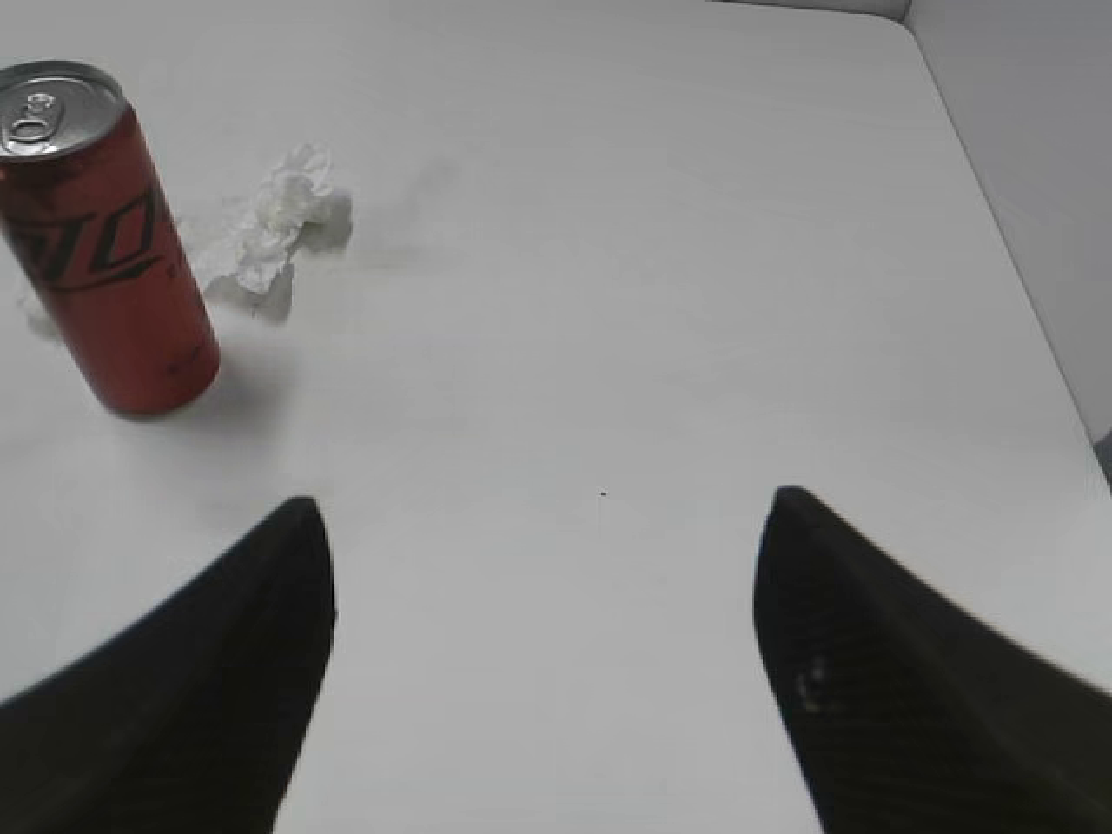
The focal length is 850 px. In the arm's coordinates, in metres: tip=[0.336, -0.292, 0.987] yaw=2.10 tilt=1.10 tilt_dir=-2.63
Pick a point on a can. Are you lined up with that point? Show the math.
Can: pixel (106, 242)
Spot straight below the gripper: below the picture
Gap right in the picture ≈ -0.146 m
Gap up in the picture ≈ 0.170 m
Picture right, in the arm's axes = (cos(yaw), sin(yaw)) = (cos(2.10), sin(2.10)) = (-0.505, 0.863)
Picture up, in the arm's axes = (-sin(yaw), cos(yaw)) = (-0.863, -0.505)
Move = gap right × picture right + gap up × picture up = -0.146 × (-0.505, 0.863) + 0.170 × (-0.863, -0.505) = (-0.073, -0.212) m
New position = tip + move = (0.336, -0.292) + (-0.073, -0.212) = (0.263, -0.504) m
Length of the move = √((-0.073)² + (-0.212)²) = 0.224 m
Lined up (within 0.02 m)? 0.224 ≥ 0.02, so no
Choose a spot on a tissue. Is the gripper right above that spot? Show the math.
Tissue: pixel (270, 226)
Spot straight below the gripper: below the picture
Gap right in the picture ≈ -0.131 m
Gap up in the picture ≈ 0.278 m
Picture right, in the arm's axes = (cos(yaw), sin(yaw)) = (cos(2.10), sin(2.10)) = (-0.505, 0.863)
Picture up, in the arm's axes = (-sin(yaw), cos(yaw)) = (-0.863, -0.505)
Move = gap right × picture right + gap up × picture up = -0.131 × (-0.505, 0.863) + 0.278 × (-0.863, -0.505) = (-0.174, -0.253) m
New position = tip + move = (0.336, -0.292) + (-0.174, -0.253) = (0.162, -0.545) m
Length of the move = √((-0.174)² + (-0.253)²) = 0.307 m
Lined up (within 0.02 m)? 0.307 ≥ 0.02, so no
